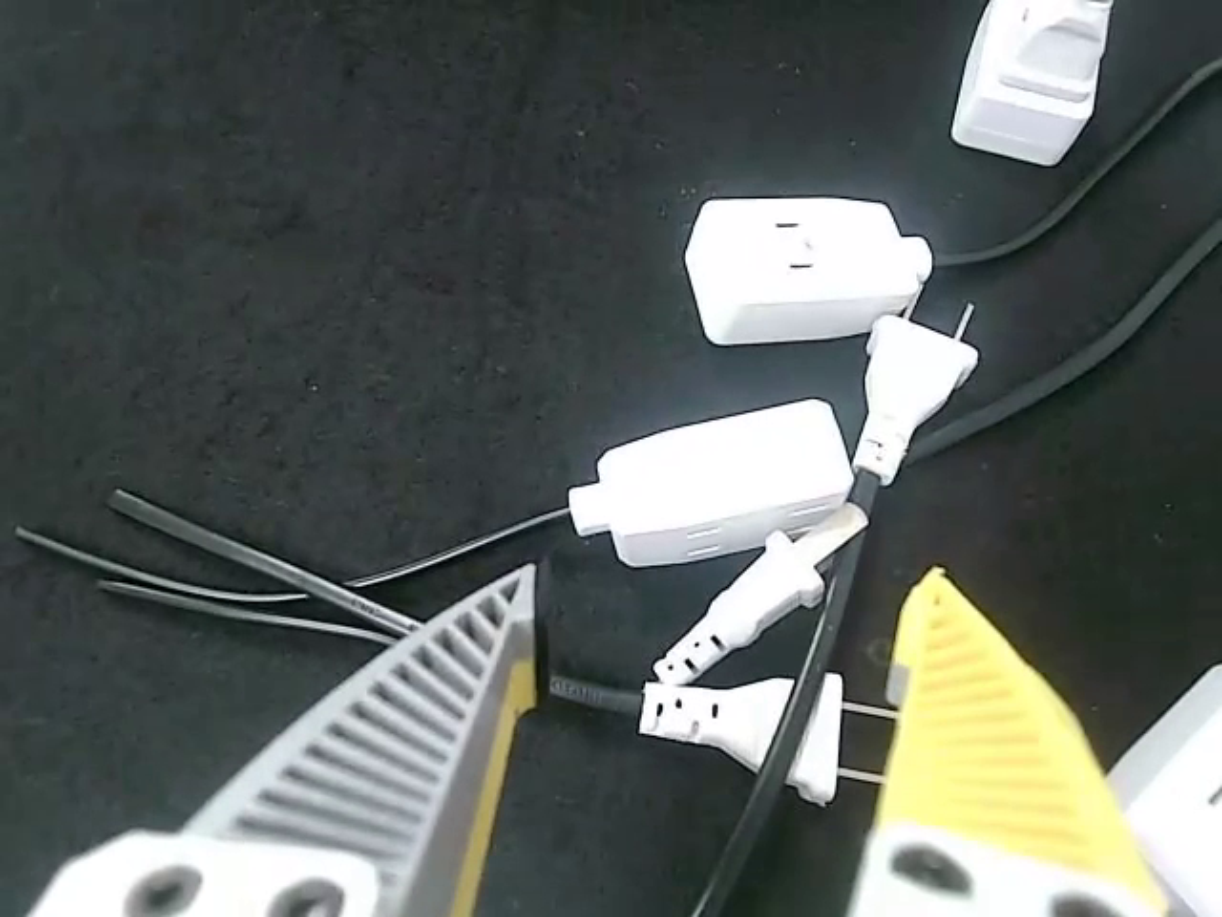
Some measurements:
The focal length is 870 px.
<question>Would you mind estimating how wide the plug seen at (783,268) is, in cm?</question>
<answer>From the image, the width of the plug seen at (783,268) is estimated at 3.2 cm.</answer>
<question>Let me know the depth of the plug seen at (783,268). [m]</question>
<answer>The range from the camera to the plug seen at (783,268) is 0.194 m.</answer>
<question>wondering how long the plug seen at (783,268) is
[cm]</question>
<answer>The estimate for the length of the plug seen at (783,268) is 5.7 cm.</answer>
